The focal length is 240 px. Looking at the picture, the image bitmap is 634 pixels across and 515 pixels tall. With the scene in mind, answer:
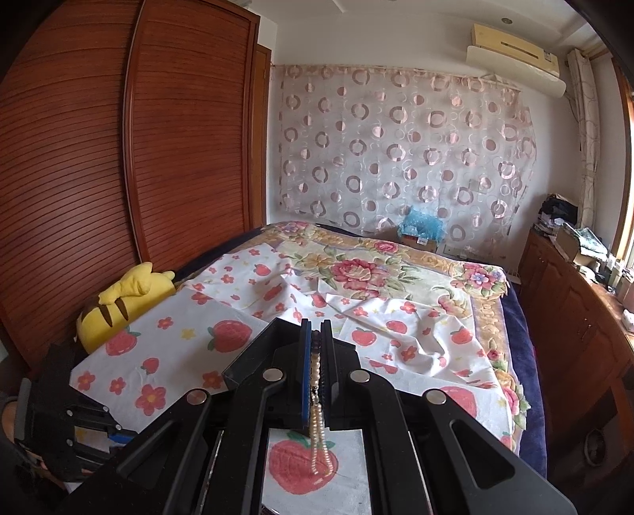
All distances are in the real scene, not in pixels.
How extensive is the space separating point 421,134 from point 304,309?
164.0 cm

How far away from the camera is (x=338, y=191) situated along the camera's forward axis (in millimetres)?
2080

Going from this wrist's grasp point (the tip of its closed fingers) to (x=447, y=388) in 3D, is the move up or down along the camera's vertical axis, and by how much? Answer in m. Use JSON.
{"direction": "down", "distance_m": 0.149}

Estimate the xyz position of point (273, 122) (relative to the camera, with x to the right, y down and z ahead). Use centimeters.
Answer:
(-40.7, -137.4, 200.9)

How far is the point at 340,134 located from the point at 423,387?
2011 millimetres

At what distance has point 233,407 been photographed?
62 millimetres

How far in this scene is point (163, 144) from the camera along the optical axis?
0.75m

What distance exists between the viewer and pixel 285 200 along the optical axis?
2.34 metres

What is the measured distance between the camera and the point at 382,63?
141.7 cm

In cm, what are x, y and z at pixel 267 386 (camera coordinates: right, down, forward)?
(-1.6, 3.9, 7.3)

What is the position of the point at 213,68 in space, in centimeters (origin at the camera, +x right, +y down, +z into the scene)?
(-48.5, -93.7, 78.9)

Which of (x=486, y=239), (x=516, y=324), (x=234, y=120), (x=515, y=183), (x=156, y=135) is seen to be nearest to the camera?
(x=156, y=135)

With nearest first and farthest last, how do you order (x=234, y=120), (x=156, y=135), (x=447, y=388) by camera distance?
1. (x=447, y=388)
2. (x=156, y=135)
3. (x=234, y=120)

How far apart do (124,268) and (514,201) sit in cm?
249.7

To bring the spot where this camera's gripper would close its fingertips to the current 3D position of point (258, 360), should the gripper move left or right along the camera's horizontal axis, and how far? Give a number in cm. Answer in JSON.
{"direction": "left", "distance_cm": 8.4}

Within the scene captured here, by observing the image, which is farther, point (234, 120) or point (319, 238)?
point (319, 238)

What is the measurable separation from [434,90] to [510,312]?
1663 millimetres

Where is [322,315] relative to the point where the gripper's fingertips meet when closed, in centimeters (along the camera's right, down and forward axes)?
(2.1, 13.2, 71.7)

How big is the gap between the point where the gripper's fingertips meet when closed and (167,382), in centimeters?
30.7

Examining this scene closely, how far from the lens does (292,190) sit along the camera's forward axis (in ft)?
7.41

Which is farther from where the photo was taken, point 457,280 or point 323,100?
point 323,100

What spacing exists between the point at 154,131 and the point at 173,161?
0.17 m

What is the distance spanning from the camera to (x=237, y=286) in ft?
2.98

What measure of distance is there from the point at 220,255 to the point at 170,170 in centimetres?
46.1

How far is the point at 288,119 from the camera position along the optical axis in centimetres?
194.3

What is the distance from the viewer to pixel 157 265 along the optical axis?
89.2 cm

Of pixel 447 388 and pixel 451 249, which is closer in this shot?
pixel 447 388
